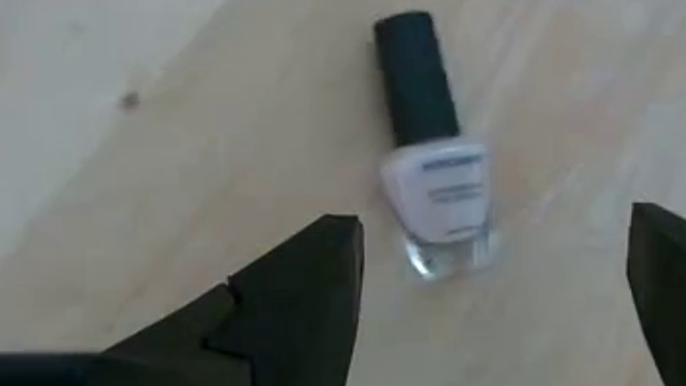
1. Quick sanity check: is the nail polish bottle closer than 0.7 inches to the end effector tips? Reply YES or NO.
NO.
